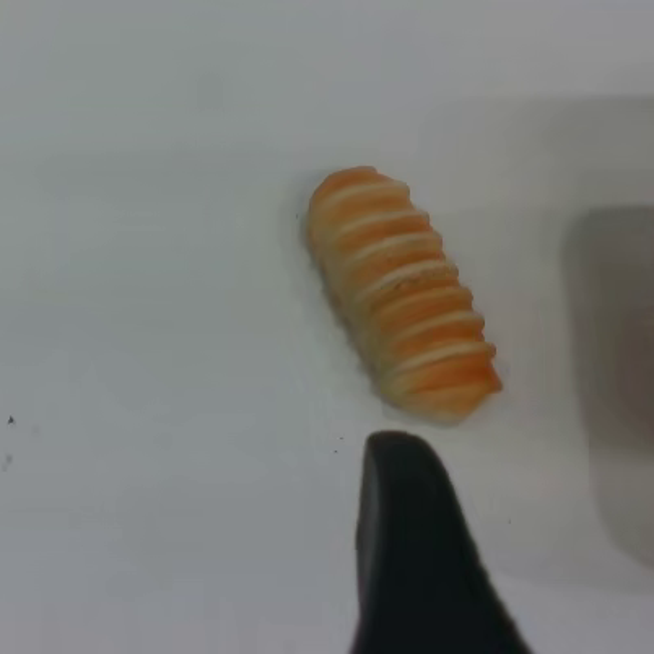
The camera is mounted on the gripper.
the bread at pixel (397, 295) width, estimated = 2.4 inches.
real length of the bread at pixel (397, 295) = 5.7 inches.
